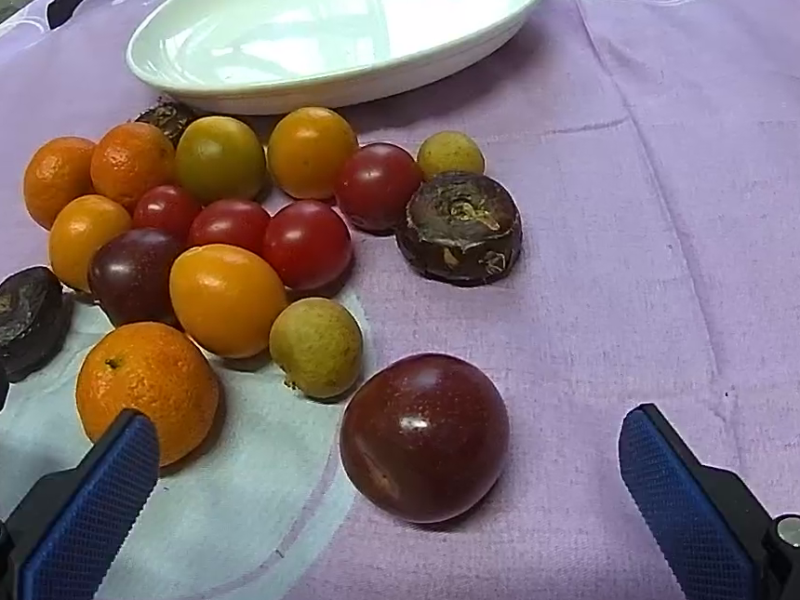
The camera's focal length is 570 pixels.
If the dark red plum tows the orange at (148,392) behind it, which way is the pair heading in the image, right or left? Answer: right
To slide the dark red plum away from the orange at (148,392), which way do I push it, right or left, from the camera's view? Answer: right
